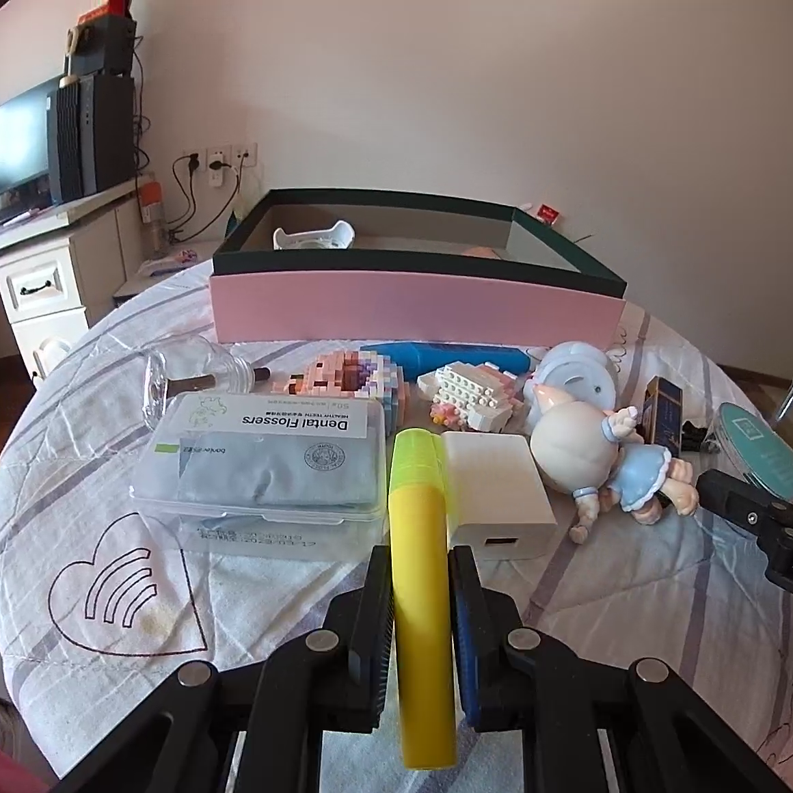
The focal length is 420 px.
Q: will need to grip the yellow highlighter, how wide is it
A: It's about 0.5 in across.
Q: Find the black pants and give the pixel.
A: I can't spot any black pants.
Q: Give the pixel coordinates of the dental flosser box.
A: (262, 459)
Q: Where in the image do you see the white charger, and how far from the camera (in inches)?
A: (498, 489), 5.9 in
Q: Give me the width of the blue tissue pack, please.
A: I'd need a view that shows the blue tissue pack, and this one doesn't.
